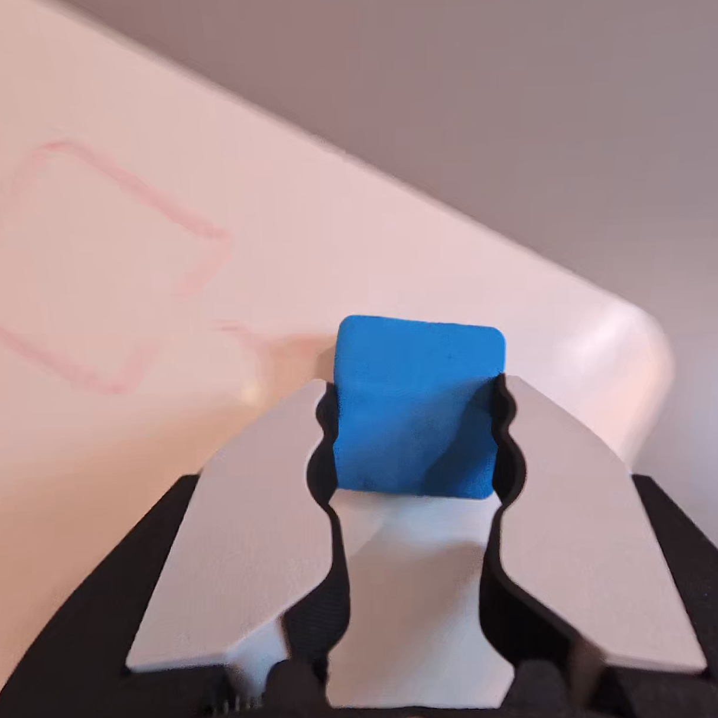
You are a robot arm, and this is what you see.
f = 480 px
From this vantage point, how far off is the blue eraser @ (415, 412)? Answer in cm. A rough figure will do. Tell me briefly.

It's about 13 centimetres away.

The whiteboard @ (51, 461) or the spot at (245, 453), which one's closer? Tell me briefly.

The nearer one is the spot at (245, 453).

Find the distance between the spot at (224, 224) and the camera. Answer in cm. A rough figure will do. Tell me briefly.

I'd say 17 centimetres.

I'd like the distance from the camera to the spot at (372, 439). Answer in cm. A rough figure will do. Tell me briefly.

It's about 13 centimetres away.

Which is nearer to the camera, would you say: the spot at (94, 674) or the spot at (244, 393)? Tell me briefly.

I'd say the spot at (94, 674).

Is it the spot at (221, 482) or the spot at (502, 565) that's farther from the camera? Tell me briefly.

The spot at (221, 482) is the farther one.

